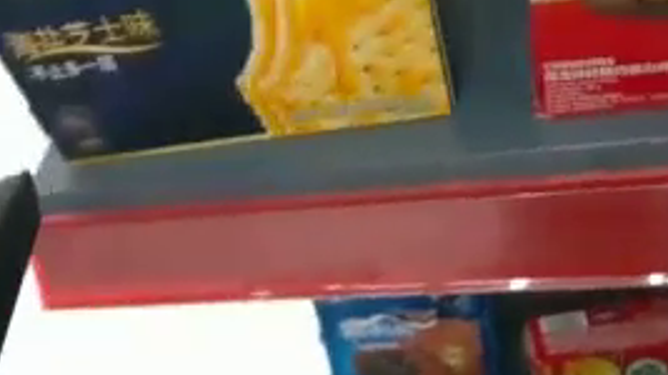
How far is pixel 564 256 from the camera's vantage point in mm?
276

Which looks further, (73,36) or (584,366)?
(584,366)

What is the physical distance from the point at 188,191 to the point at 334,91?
2.56 inches

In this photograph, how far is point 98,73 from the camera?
297 millimetres

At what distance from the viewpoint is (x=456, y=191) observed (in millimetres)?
275

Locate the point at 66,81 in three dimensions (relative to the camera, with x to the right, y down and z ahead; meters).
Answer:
(-0.096, -0.038, 0.302)

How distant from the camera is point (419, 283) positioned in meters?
0.292

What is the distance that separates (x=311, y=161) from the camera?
29.6 cm

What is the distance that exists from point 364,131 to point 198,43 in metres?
0.065

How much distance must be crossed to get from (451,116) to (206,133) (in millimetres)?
90

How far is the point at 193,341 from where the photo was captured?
1408 mm

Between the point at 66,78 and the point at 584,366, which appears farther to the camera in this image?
the point at 584,366

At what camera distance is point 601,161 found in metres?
0.267

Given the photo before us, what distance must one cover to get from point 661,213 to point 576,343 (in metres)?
0.330

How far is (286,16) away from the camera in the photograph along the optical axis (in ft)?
0.885

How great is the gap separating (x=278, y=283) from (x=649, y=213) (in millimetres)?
129

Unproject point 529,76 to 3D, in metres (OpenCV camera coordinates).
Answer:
(0.068, -0.038, 0.296)

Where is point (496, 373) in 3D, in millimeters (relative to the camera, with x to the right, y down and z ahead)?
(126, 143, 633)

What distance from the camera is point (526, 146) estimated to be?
0.901ft

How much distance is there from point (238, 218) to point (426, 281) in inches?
2.77
